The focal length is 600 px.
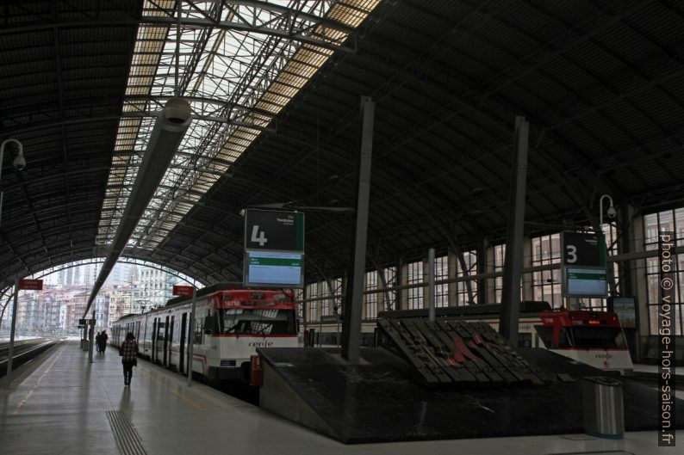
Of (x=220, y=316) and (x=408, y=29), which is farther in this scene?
(x=408, y=29)

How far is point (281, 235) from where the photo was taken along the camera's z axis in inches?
601

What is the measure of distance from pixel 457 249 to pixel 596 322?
21.9m

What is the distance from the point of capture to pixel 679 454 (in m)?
8.13

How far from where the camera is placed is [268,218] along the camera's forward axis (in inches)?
598

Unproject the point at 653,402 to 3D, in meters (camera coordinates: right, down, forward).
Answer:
(6.11, 3.43, 11.77)

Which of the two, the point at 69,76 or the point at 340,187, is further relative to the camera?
the point at 340,187

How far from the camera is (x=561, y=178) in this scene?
33594 millimetres

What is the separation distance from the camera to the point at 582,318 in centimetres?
2255

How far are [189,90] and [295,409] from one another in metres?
29.4

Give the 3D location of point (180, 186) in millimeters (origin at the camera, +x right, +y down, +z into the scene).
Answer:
(-15080, -3860, 56000)

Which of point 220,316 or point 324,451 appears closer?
point 324,451

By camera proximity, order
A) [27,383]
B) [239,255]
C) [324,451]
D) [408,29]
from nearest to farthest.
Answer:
[324,451]
[27,383]
[408,29]
[239,255]

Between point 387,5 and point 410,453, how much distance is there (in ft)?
69.2

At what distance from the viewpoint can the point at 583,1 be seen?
73.7 feet

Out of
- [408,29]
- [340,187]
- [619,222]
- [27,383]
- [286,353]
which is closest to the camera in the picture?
[286,353]

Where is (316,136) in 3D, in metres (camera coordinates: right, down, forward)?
(-1.66, -5.97, 39.19)

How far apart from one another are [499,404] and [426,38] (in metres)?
20.0

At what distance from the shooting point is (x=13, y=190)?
4447 centimetres

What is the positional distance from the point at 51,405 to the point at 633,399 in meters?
12.4

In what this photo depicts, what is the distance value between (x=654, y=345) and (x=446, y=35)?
21.6 metres

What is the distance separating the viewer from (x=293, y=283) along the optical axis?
1570 cm

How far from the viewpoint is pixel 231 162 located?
46.4 metres
